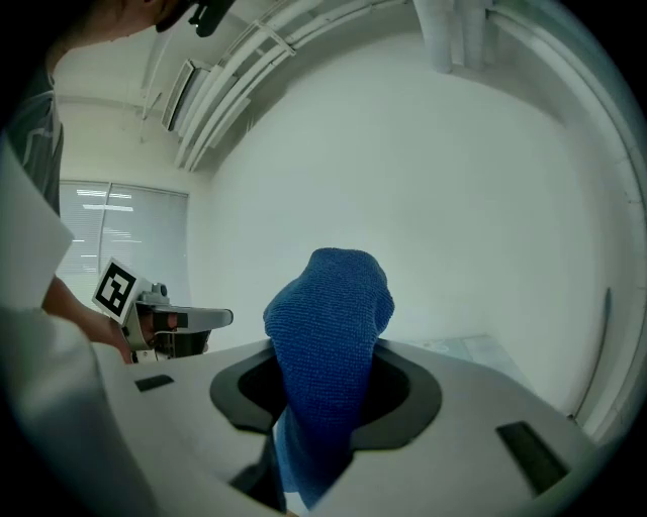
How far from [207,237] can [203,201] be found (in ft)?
1.749

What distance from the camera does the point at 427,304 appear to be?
0.505 meters

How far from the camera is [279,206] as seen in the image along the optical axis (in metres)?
0.913

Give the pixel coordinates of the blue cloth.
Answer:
(334, 348)

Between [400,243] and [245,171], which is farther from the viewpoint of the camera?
[245,171]

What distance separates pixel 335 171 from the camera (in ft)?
2.321

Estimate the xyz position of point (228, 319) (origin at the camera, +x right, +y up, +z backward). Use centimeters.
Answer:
(-14.0, -9.1, -19.3)

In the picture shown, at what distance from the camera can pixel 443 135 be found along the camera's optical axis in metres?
0.432

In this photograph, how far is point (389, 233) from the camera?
1.915ft

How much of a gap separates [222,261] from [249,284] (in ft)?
1.810

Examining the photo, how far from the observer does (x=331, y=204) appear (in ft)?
2.374

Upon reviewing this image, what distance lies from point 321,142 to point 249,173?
0.750 metres

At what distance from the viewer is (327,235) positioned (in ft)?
2.422

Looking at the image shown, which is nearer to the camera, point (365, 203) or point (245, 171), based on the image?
point (365, 203)

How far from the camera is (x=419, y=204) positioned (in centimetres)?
51.6

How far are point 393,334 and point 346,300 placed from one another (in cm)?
63.2

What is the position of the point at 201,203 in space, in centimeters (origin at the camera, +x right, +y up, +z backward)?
(-165.2, 72.4, -166.1)
